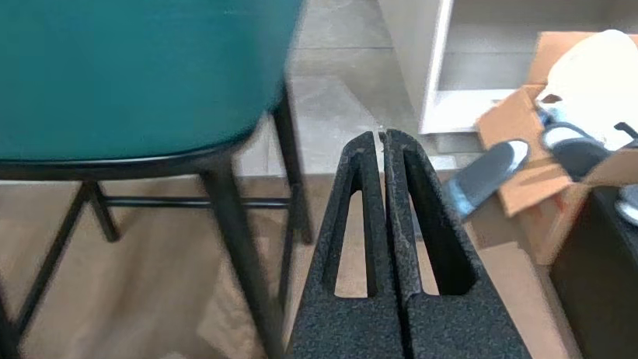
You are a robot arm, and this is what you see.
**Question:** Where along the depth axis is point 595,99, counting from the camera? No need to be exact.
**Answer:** around 95 centimeters

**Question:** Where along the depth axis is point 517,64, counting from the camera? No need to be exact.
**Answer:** around 132 centimeters

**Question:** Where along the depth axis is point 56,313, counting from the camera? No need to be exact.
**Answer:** around 93 centimeters

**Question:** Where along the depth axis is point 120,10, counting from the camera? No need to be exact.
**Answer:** around 29 centimeters

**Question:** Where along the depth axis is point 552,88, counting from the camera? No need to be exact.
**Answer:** around 96 centimeters

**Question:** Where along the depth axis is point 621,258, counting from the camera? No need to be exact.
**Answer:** around 73 centimeters

